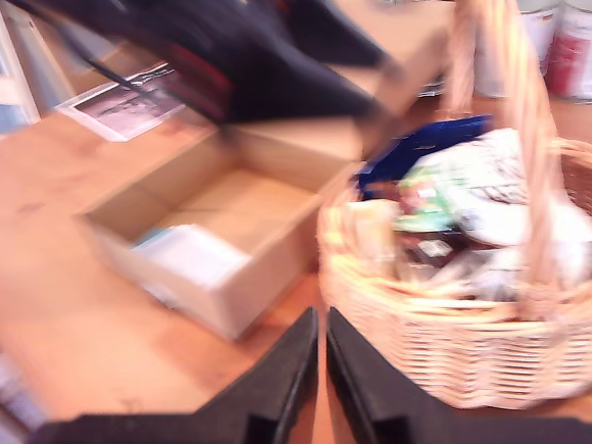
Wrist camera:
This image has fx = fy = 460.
Question: Which one's further back, point (478, 210) or point (270, 304)?
Answer: Of point (478, 210) and point (270, 304), the one farther from the camera is point (270, 304).

Question: Compute the norm of the vector from point (270, 304) to point (273, 151). I need it in cm.
Answer: The real-world distance between point (270, 304) and point (273, 151) is approximately 19.7 cm.

Question: In the actual world, point (342, 361) is how far from point (223, 409)? I need it in cm.
Answer: The real-world distance between point (342, 361) and point (223, 409) is approximately 2.8 cm.

Question: Quick one: depth of point (223, 409)? I need it in cm.
Answer: Point (223, 409) is at a depth of 7.9 cm.

Question: I want to know how far point (478, 210) is from point (465, 305). I need it in cm.
Answer: As the crow flies, point (478, 210) to point (465, 305) is 5.7 cm.

